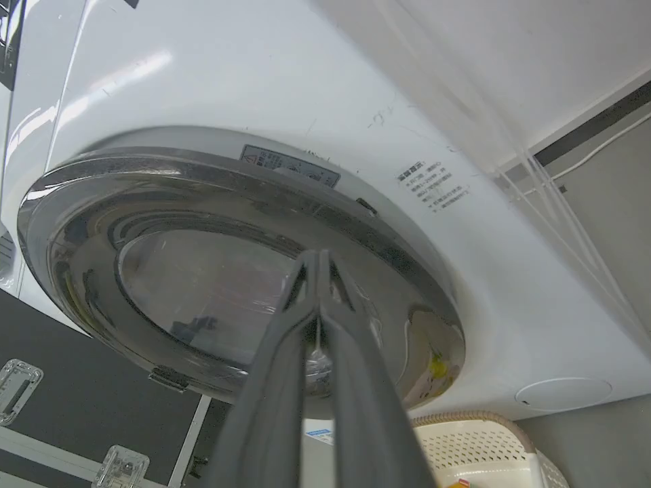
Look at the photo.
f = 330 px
Q1. Can you tell how far the spot at (x=622, y=313) is from the camera?
A1. 36.1 centimetres.

Q2. For this image, is the spot at (x=414, y=224) less than 52 centimetres away from the camera?
A2. Yes.

Q3. Please identify which of the spot at (x=369, y=104) and the spot at (x=392, y=200) is nearest the camera.
A3. The spot at (x=369, y=104).

Q4. At what distance from the camera does the spot at (x=498, y=224) appear?
A4. 28.3 centimetres.

Q5. The spot at (x=68, y=105) — depth?
A5. 26.1 centimetres.

Q6. Taking 50 centimetres as the threshold, is the spot at (x=326, y=241) beyond it from the camera?
A6. No.

Q7. Kindly provide the distance between the spot at (x=68, y=105) and the spot at (x=414, y=224).
A7. 29.5 centimetres.

